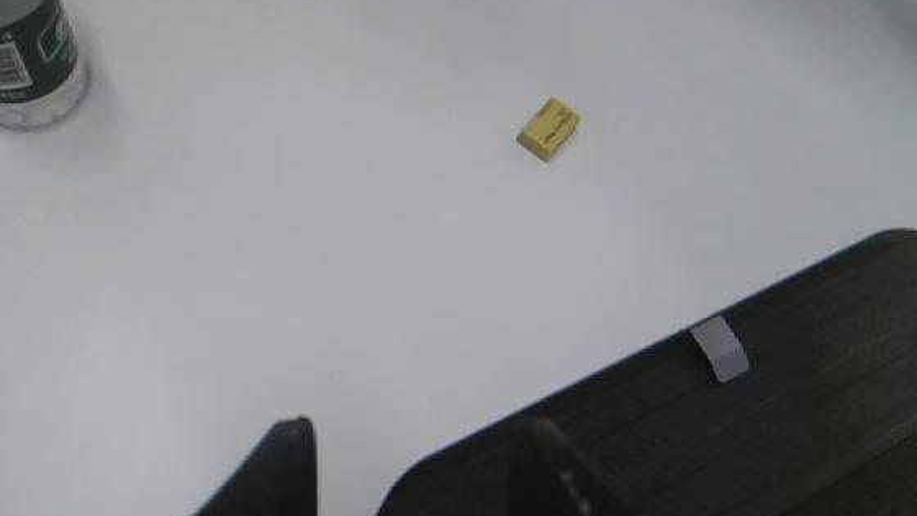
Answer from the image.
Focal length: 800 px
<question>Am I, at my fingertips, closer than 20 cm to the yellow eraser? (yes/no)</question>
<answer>no</answer>
